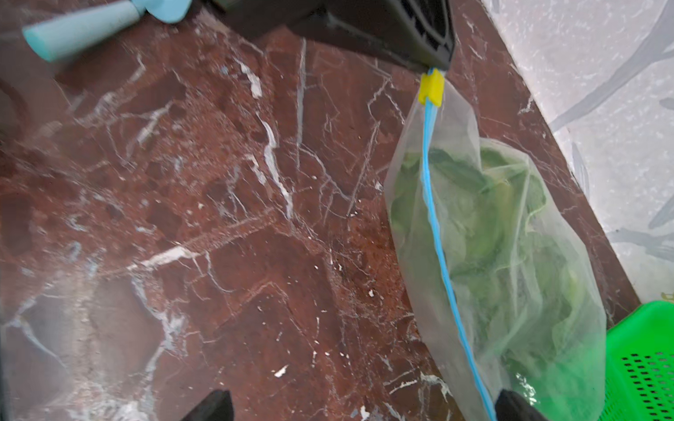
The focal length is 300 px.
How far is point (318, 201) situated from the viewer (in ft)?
1.112

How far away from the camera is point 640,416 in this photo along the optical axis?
1.085ft

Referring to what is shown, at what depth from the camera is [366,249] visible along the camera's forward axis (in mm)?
332

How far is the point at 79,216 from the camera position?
277 millimetres

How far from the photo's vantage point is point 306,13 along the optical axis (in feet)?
0.332

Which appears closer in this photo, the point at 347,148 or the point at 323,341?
the point at 323,341

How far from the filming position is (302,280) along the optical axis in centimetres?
30.2

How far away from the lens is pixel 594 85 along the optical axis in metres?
0.460

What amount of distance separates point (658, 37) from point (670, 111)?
0.095 metres

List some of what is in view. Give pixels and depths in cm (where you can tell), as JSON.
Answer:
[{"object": "blue zip strip", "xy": [444, 279]}, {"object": "yellow slider", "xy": [430, 87], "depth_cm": 13.9}, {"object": "chinese cabbages", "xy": [488, 232]}]

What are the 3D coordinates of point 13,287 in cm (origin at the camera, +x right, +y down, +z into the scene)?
(-24.7, 5.6, 24.7)

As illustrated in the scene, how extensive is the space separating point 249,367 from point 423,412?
0.577 ft

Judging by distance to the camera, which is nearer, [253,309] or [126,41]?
[253,309]

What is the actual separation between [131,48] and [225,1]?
1.035 feet

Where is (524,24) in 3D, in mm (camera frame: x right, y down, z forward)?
(348, -318, 547)

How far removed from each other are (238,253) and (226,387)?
11.0cm

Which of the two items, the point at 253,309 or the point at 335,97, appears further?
the point at 335,97

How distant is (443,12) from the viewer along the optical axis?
130mm
